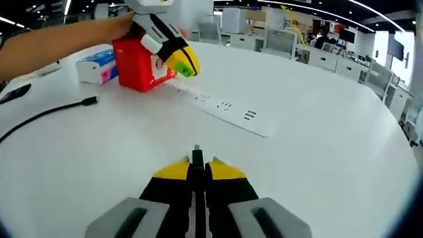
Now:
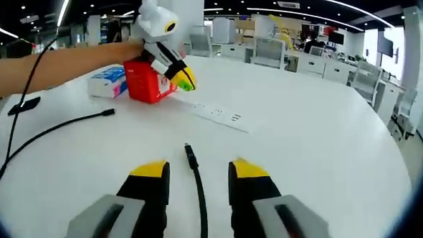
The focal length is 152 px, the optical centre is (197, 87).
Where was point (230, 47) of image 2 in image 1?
[240, 37]
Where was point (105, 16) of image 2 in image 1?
[113, 4]
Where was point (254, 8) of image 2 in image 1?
[264, 0]
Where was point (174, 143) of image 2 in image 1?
[162, 148]
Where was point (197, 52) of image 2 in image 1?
[205, 41]
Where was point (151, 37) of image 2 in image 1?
[143, 7]
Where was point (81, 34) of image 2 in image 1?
hidden
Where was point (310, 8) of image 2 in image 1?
[321, 3]
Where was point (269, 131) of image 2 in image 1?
[292, 135]
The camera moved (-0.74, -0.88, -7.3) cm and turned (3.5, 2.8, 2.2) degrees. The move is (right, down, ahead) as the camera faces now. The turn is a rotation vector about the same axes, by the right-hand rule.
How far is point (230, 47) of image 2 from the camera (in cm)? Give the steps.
Same point in image 1: (240, 37)
Lens distortion: small
Without the rotation = (240, 37) rotated by (-3.5, -2.8, -2.2) degrees = (230, 46)
Parallax in y = 46 - 47 = -1 px, too small to triangulate
Depth: about 206.6 cm
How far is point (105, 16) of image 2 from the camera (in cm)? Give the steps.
Same point in image 1: (113, 4)
Lens distortion: too large to triangulate
Depth: about 436.0 cm
